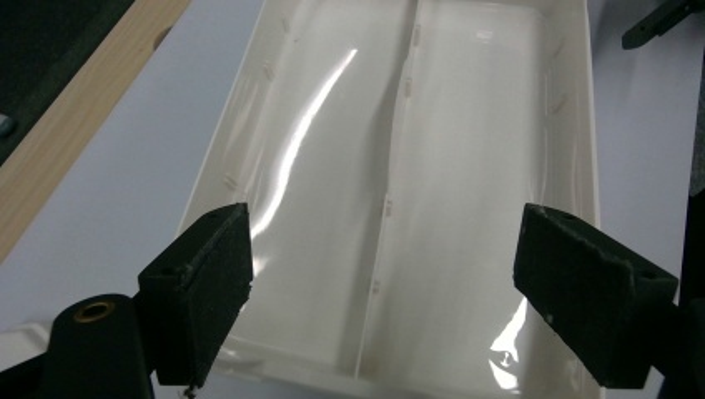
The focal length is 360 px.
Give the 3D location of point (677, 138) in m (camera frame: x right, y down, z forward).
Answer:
(0.273, -0.050, 0.298)

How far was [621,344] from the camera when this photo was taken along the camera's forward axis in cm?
6.8

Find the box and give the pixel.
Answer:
(399, 192)

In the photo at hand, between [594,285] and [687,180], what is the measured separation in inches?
12.02

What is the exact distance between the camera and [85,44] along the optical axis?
142.0 cm

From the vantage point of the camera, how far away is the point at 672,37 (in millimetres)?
333

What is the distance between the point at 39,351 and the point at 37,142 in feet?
0.76

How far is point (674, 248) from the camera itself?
0.27 m

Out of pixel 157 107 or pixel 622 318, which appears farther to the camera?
pixel 157 107

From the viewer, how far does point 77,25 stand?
145.8 cm

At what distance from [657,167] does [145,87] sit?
472mm

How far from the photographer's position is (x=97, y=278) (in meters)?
0.29

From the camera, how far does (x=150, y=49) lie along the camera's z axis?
1.302 ft

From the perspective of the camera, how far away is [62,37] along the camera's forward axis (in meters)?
1.44

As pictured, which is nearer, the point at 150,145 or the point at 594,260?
the point at 594,260

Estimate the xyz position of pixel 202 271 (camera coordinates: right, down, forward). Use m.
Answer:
(-0.030, 0.015, 0.072)

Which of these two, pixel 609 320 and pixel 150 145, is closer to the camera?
pixel 609 320

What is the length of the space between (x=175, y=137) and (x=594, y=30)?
41.4 centimetres
